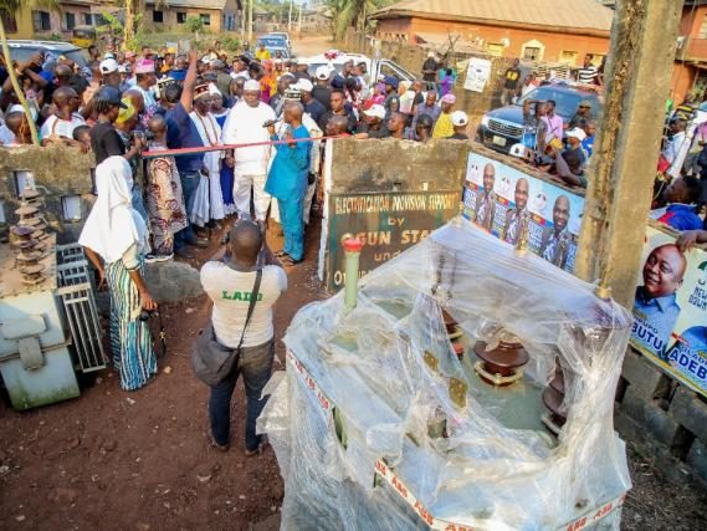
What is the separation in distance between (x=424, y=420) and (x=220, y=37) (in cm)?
3608

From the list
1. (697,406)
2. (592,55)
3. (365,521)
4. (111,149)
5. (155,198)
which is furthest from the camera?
(592,55)

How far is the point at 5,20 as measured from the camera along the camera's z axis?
23.1 meters

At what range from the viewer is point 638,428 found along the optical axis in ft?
13.8

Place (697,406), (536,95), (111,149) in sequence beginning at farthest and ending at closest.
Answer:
(536,95)
(111,149)
(697,406)

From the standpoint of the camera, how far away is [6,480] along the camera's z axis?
11.8 feet

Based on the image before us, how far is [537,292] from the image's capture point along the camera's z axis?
226 cm

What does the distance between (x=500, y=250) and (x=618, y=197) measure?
64.1 inches

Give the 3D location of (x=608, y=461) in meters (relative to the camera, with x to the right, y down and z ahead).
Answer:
(0.96, 0.74, 2.10)

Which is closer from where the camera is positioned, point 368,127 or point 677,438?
point 677,438

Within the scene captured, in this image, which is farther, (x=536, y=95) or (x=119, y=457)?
(x=536, y=95)

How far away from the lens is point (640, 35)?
341 centimetres

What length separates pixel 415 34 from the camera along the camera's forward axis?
2675 centimetres

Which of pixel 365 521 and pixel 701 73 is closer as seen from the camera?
pixel 365 521

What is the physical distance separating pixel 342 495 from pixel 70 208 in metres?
4.05

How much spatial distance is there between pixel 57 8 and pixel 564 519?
89.4ft

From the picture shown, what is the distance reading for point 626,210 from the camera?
3.81 metres

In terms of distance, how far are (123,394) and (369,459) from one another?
3021 millimetres

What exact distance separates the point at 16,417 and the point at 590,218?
4520 millimetres

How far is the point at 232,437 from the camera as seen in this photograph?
4.08 m

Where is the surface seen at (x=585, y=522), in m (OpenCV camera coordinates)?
(0.83, 0.92, 1.99)

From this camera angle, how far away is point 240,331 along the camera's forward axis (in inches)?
134

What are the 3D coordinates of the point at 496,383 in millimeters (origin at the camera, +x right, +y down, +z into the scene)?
(597, 494, 2320)
